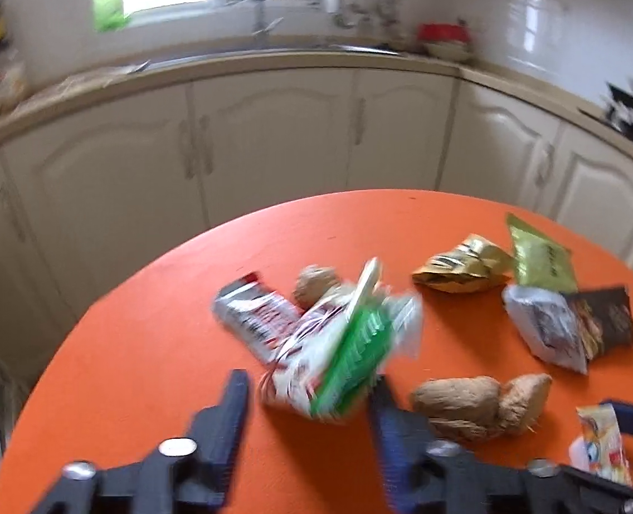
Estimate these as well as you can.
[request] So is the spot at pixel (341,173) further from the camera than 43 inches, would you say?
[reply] no
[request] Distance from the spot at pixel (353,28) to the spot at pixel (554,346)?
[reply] Looks like 52.3 inches.
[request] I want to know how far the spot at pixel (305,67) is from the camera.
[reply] Somewhere near 24.2 inches.
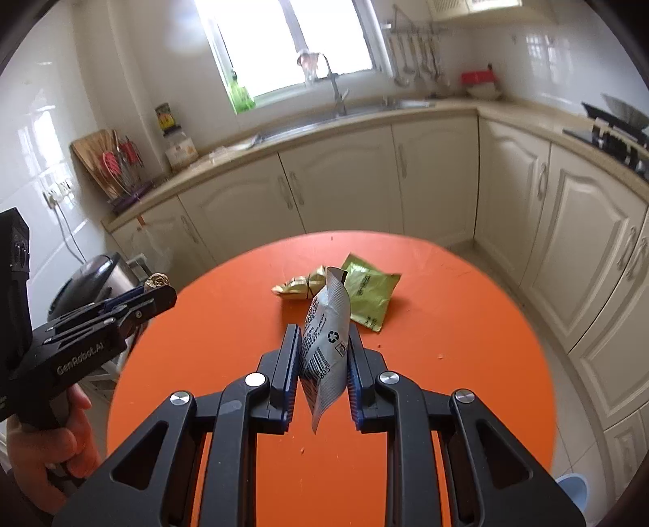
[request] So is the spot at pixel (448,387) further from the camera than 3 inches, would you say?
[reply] yes
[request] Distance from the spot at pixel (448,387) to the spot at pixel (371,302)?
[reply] Looks like 4.8 inches.
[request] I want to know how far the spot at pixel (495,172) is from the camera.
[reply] Somewhere near 31.3 inches.
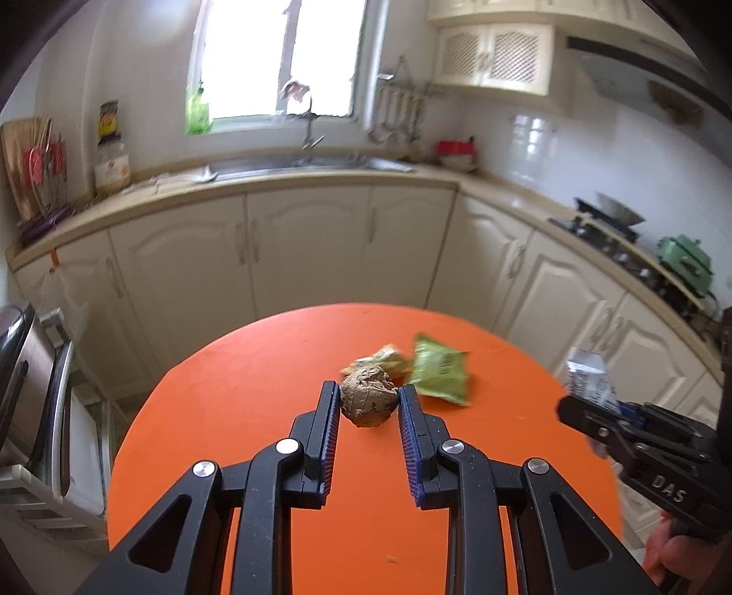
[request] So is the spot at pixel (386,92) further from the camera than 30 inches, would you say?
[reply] yes
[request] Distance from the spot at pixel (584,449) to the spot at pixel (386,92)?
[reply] Looks like 61.8 inches.
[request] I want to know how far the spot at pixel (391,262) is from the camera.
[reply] Somewhere near 43.5 inches.
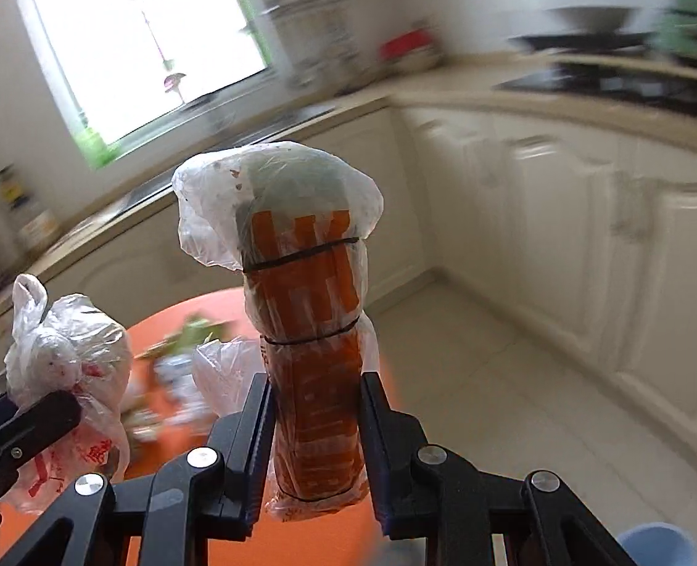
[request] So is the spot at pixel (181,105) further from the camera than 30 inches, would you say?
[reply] yes
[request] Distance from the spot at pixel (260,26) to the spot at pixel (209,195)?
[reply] Looks like 65.0 inches.
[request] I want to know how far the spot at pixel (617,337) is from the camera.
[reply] Somewhere near 29.5 inches.
